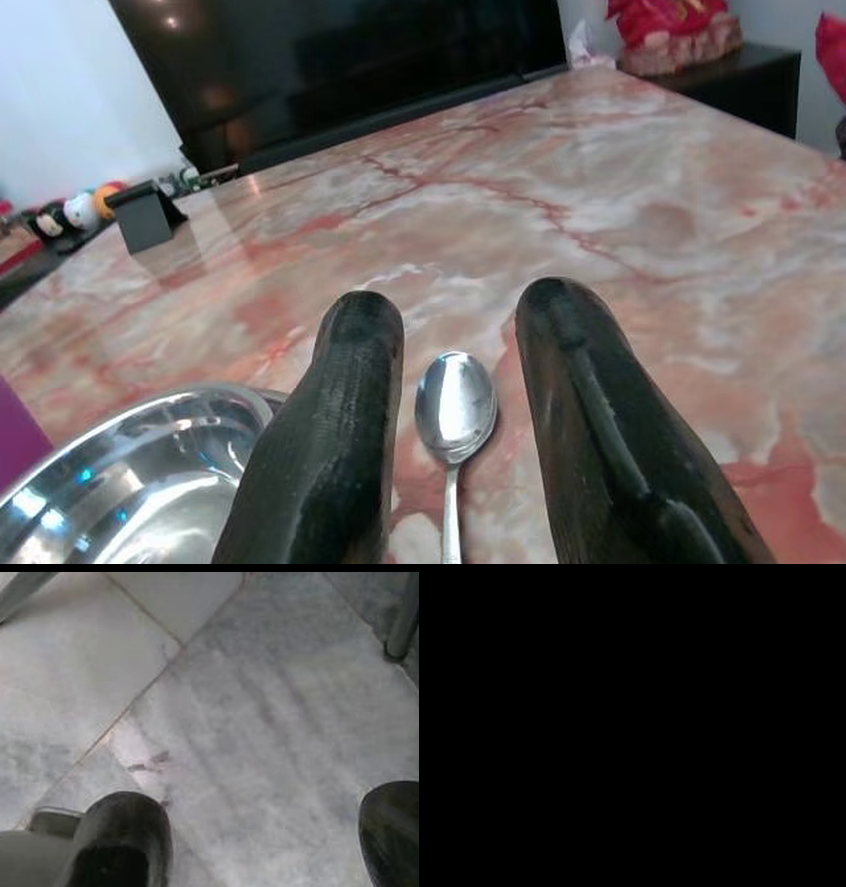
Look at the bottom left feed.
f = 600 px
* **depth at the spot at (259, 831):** 654 mm
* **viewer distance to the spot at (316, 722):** 661 mm
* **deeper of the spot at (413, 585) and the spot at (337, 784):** the spot at (337, 784)
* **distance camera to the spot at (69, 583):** 651 mm
